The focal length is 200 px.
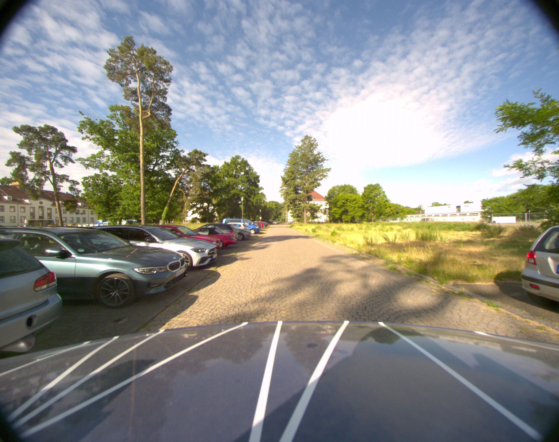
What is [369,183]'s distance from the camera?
178ft

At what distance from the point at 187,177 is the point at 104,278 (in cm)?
5135

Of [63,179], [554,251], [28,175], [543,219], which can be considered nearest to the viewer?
[554,251]

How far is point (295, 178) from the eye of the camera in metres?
65.3

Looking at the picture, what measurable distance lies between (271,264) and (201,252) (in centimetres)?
254

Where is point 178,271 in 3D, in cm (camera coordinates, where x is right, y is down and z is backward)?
(-234, 110, -449)

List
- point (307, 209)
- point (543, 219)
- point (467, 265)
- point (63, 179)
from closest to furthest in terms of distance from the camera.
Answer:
point (543, 219)
point (467, 265)
point (63, 179)
point (307, 209)

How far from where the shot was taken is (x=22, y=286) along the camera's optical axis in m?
2.19

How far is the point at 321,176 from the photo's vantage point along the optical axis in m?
60.0

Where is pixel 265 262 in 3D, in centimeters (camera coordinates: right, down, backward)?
(-63, 157, -793)

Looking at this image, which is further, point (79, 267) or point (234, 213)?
point (234, 213)

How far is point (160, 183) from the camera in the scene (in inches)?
1831

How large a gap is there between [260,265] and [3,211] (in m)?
114

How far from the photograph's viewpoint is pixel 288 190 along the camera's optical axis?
64.5m

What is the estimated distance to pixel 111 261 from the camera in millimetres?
3940

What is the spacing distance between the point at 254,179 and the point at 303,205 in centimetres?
2249

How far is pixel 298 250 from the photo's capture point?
10507 mm

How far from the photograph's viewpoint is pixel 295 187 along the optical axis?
64611mm

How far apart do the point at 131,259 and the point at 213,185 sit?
60.1 meters

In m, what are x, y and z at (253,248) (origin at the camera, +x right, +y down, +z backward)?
(-1.72, 1.58, -12.38)

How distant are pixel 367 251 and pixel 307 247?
11.9 feet

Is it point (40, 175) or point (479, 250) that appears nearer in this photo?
point (479, 250)
